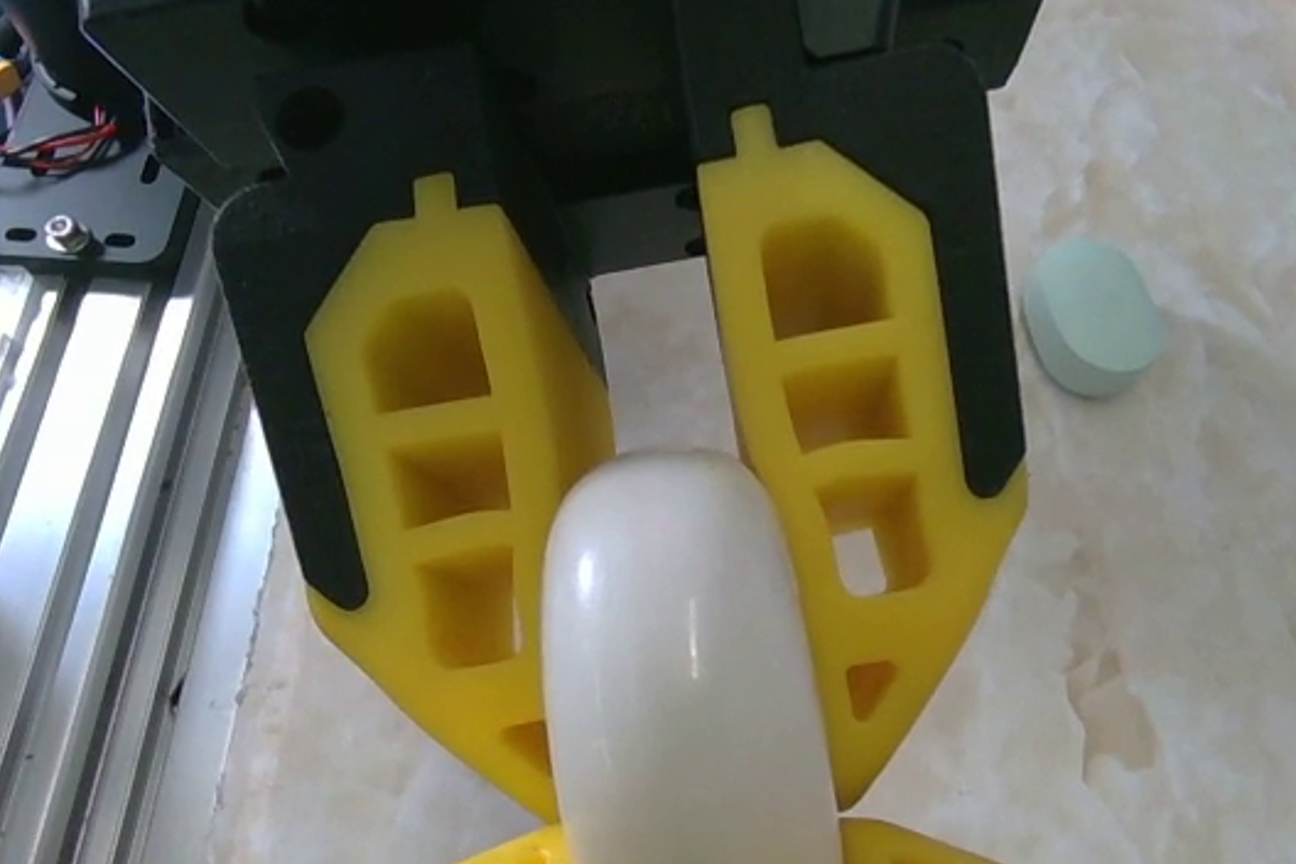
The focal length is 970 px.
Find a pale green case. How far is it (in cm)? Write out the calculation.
Position in the image: (1091, 317)
Endpoints: (1053, 245), (1124, 388)
Apparent size = √((1124 - 1053)² + (388 - 245)²) = 160 px
Real size ≈ 6.0 cm
Distance = focal length · real size / apparent size = 970 · 6.0 / 160 = 36.4 cm
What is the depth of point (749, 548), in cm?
7.3
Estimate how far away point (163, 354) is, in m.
0.34
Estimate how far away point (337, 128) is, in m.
0.09
